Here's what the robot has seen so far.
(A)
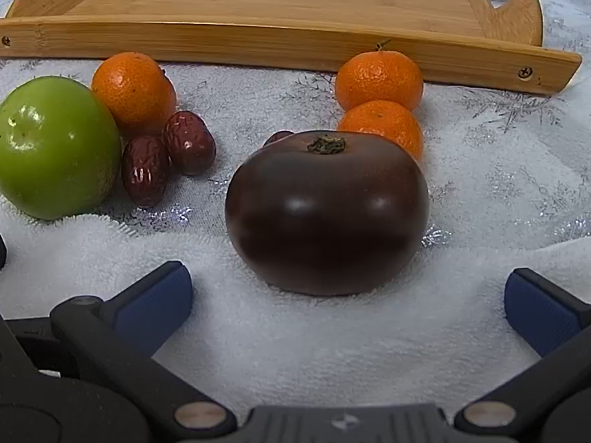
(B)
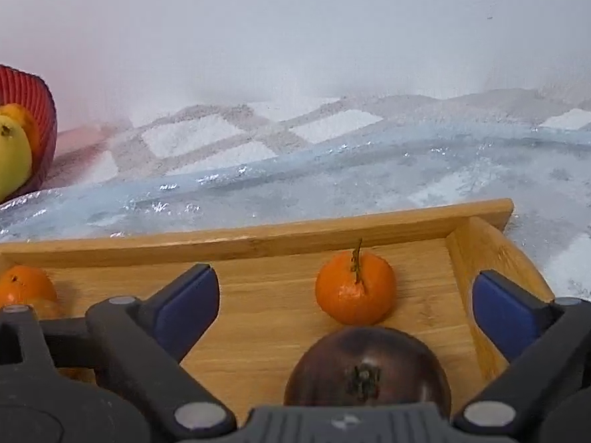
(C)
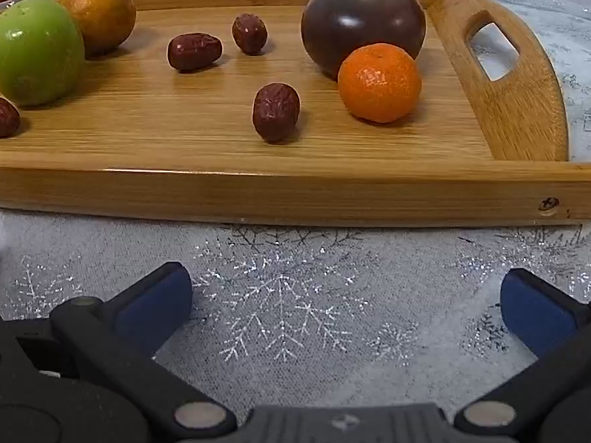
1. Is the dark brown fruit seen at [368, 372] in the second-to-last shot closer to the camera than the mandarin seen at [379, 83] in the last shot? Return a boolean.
True
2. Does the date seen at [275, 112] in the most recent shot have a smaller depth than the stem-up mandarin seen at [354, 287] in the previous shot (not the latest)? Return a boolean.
True
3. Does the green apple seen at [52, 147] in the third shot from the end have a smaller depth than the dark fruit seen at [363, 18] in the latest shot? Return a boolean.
True
